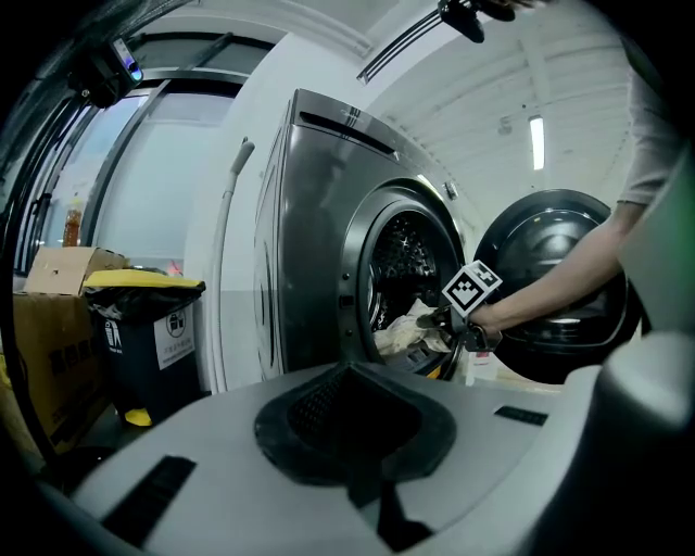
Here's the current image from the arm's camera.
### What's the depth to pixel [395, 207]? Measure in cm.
27.1

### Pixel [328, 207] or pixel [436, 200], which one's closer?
pixel [328, 207]

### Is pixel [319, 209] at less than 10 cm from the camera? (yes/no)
No

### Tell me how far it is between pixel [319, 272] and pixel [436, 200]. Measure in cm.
36.2

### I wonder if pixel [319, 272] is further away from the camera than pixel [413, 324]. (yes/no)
No

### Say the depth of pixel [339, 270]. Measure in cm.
19.3

